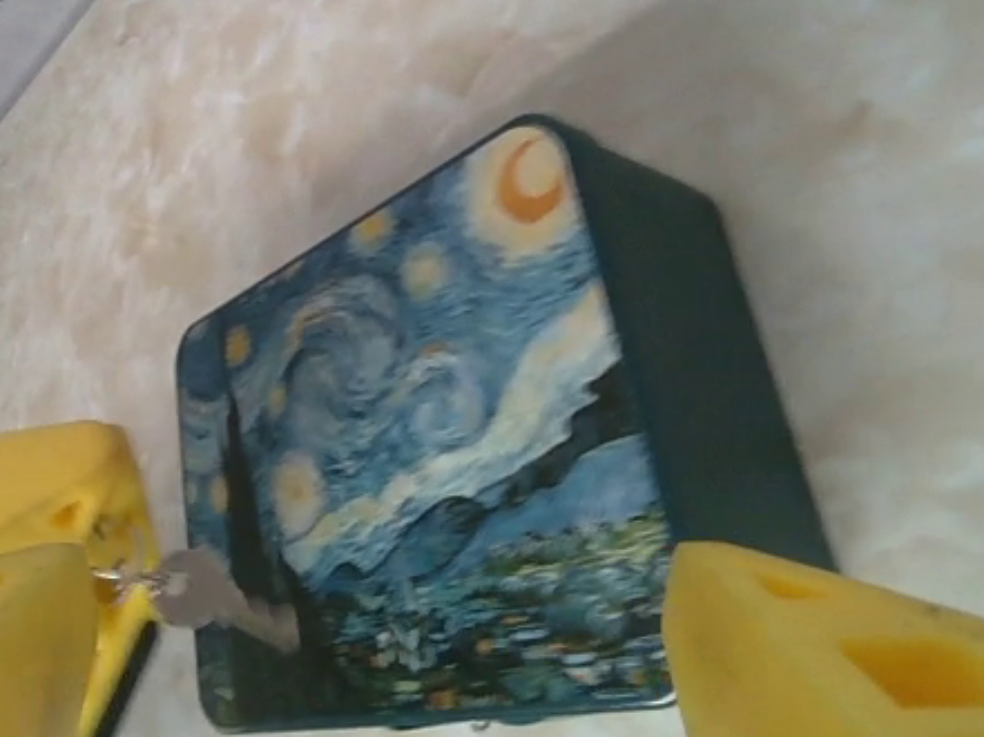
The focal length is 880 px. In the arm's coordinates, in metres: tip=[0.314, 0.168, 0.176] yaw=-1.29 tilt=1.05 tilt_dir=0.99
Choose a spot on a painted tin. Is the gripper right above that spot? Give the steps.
Painted tin: at (440, 447)
Going straight down, the gripper lands at: (921, 534)
Error right in the image ≈ -0.078 m
Error up in the image ≈ 0.021 m
Image right, in the arm's axes = (cos(yaw), sin(yaw)) = (cos(-1.29), sin(-1.29)) = (0.277, -0.961)
Image up, in the arm's axes = (-sin(yaw), cos(yaw)) = (0.961, 0.277)
Move = error right · image right + error up · image up = -0.078 · (0.277, -0.961) + 0.021 · (0.961, 0.277) = (-0.001, 0.081) m
Target = tip + move = (0.314, 0.168) + (-0.001, 0.081) = (0.313, 0.249) m
Length of the move = √((-0.001)² + 0.081²) = 0.081 m
Lined up (within 0.02 m)? 0.081 ≥ 0.02, so no
